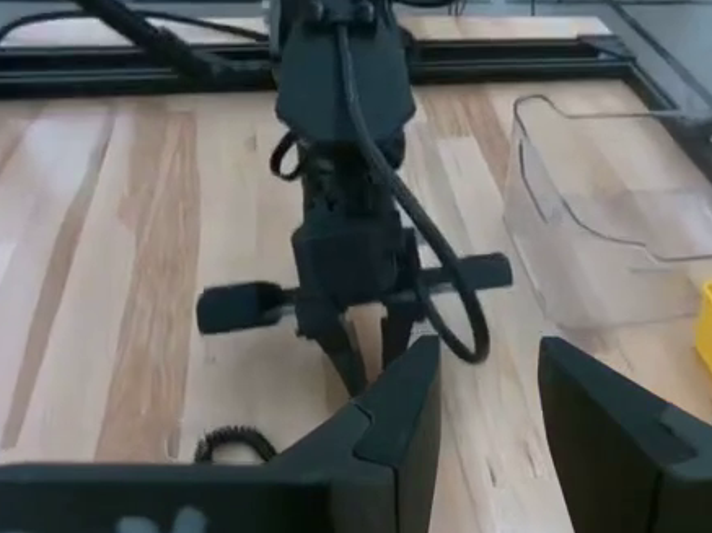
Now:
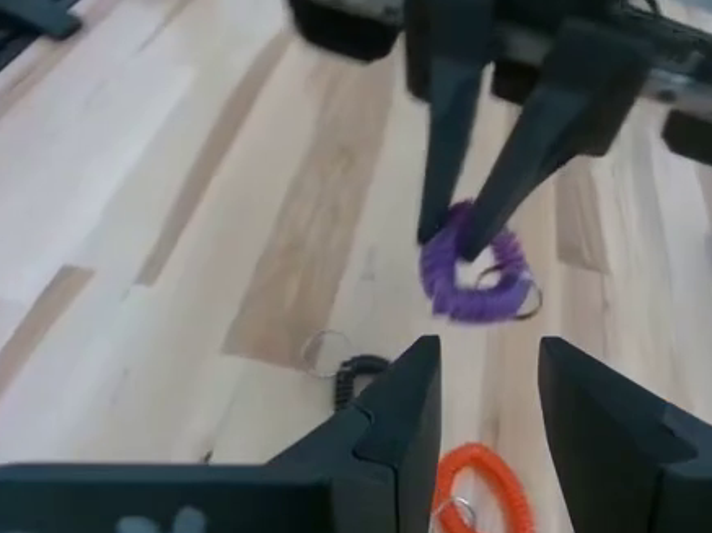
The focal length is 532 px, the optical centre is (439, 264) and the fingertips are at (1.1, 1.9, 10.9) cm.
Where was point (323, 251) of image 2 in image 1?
[165, 357]
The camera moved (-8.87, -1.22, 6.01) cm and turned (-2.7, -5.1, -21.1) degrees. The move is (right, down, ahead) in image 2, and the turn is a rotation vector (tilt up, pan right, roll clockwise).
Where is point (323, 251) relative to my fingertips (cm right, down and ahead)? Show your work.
In image 1: (165, 357)
Lens distortion: small
Corrected for the turn = (165, 357) rotated by (2.7, 5.1, 21.1) degrees = (212, 237)
Disparity in x = 212 - 323 = -111 px
Pixels from centre = 212 - 439 = -227 px
Depth = (focal length * move right - pixels from centre * move ahead) / disparity = (532 * (-8.87) - (-227) * 6.01) / (-111) = (-4718.84 - (-1364.27)) / (-111) = -3354.57 / (-111) = 30.2 cm
Right of the camera = (x - centre x) * depth / focal length = (323 - 439) * 30.2 / 532 = -6.6 cm
Down from the camera = (y - centre y) * depth / focal length = (251 - 264) * 30.2 / 532 = -0.7 cm
Offset = (right, down, depth) - fingertips = (-6.6, -0.7, 30.2) - (1.1, 1.9, 10.9) = (-7.7, -2.6, 19.3) cm
Is that point where the fingertips would close? no
